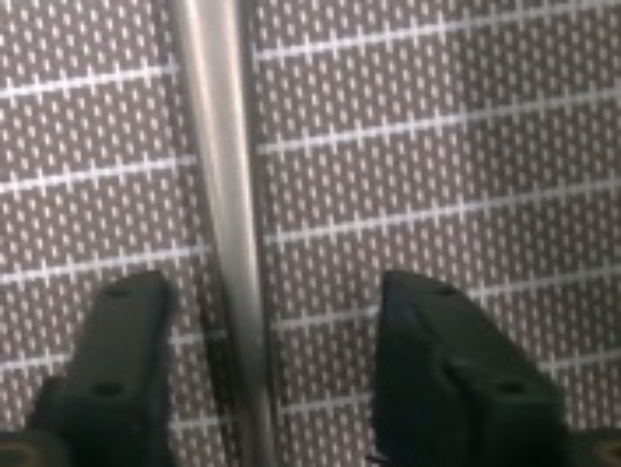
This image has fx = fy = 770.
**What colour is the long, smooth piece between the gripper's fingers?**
Silver grey

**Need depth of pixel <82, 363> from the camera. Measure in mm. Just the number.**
73

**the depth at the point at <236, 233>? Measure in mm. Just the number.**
105

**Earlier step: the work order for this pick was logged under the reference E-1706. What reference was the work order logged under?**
E-1706

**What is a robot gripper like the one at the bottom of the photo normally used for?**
Grasping

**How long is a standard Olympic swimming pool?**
50 metres

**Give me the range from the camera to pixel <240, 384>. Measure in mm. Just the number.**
108

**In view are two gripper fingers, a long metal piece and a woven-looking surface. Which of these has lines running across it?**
Surface

